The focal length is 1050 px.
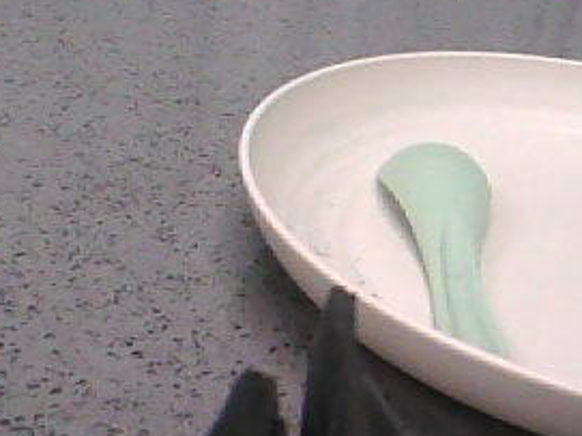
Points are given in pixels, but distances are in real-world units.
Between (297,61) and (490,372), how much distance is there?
273 mm

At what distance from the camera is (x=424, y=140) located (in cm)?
37.5

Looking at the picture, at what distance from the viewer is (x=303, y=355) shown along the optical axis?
0.265 meters

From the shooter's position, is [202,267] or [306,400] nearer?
[306,400]

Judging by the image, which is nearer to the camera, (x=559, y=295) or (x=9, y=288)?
(x=9, y=288)

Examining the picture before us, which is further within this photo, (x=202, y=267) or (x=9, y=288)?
(x=202, y=267)

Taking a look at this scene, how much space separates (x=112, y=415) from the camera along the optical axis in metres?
0.236

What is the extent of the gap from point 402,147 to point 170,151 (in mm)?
81

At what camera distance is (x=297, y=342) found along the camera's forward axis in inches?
10.62

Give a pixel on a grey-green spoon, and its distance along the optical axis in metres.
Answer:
(443, 228), 0.309 metres

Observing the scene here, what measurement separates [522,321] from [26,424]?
0.134 meters

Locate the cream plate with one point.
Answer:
(314, 228)

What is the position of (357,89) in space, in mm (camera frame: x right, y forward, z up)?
(24, 371, 46)

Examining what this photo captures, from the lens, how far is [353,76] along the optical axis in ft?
1.215

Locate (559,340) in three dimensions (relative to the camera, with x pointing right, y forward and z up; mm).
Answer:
(72, 280, -33)

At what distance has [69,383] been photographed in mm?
245

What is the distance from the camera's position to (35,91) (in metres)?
0.404

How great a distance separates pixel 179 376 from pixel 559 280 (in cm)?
12.2

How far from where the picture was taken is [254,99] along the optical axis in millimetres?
423
